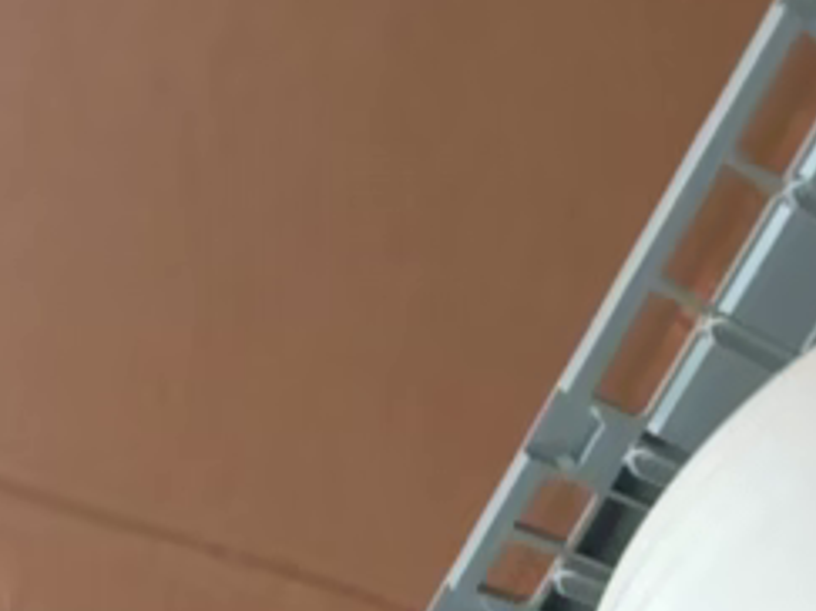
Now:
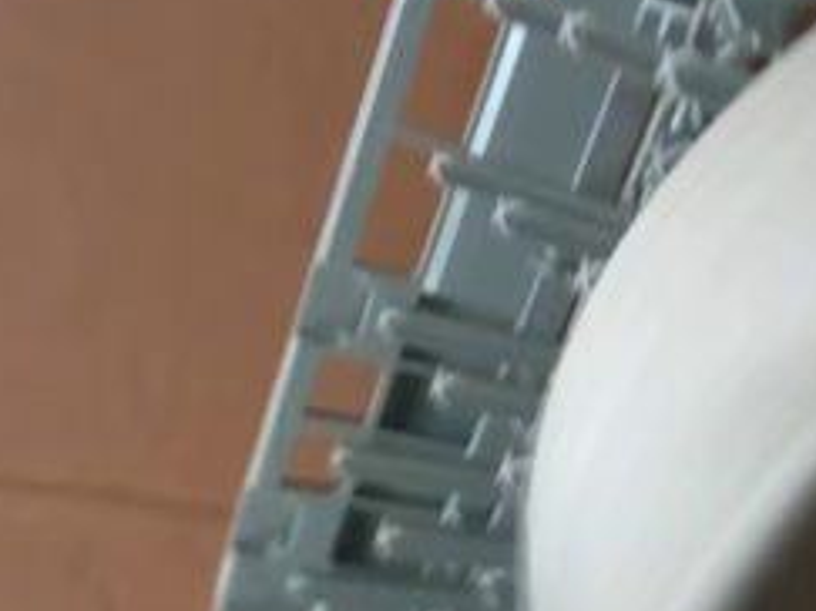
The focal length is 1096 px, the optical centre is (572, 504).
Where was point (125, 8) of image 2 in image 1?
[405, 135]
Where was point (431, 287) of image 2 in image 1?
[655, 427]
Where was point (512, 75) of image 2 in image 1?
[770, 248]
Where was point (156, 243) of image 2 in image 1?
[379, 344]
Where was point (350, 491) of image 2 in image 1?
[538, 606]
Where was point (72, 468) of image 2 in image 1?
[253, 537]
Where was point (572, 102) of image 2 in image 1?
out of view
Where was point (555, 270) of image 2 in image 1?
hidden
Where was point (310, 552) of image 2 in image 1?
out of view
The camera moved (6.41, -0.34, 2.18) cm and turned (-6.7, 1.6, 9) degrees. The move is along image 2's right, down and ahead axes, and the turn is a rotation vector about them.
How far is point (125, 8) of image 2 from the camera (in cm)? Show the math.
In image 1: (405, 135)
Lens distortion: small
Corrected for the turn = (405, 135) rotated by (6.7, -1.6, -9) degrees = (296, 19)
Parallax in x = 296 - 125 = 171 px
Pixels from centre = 296 - 572 = -276 px
Depth = (focal length · move right - pixels from centre · move ahead) / parallax = (1096 · 6.41 - (-276) · 2.18) / 171 = (7025.36 - (-601.68)) / 171 = 7627.04 / 171 = 44.6 cm
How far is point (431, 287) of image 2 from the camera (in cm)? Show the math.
In image 1: (655, 427)
Lens distortion: small
Corrected for the turn = (655, 427) rotated by (6.7, -1.6, -9) degrees = (602, 287)
Parallax in x = 602 - 431 = 171 px
Pixels from centre = 602 - 572 = 30 px
Depth = (focal length · move right - pixels from centre · move ahead) / parallax = (1096 · 6.41 - 30 · 2.18) / 171 = (7025.36 - 65.4) / 171 = 6959.96 / 171 = 40.7 cm
